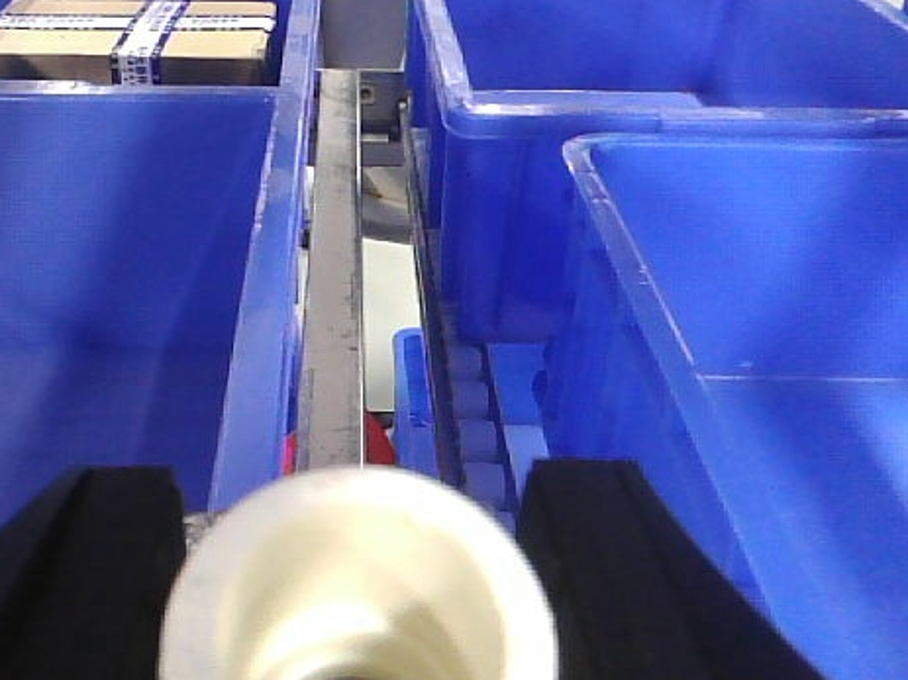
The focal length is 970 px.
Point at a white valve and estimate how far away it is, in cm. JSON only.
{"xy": [359, 596], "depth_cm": 10.1}
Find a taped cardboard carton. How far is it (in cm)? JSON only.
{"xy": [120, 36], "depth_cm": 79.4}
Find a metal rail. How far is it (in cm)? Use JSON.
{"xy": [334, 275], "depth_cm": 61.8}
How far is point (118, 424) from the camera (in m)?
0.517
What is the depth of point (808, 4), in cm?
79.5
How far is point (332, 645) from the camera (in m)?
0.102
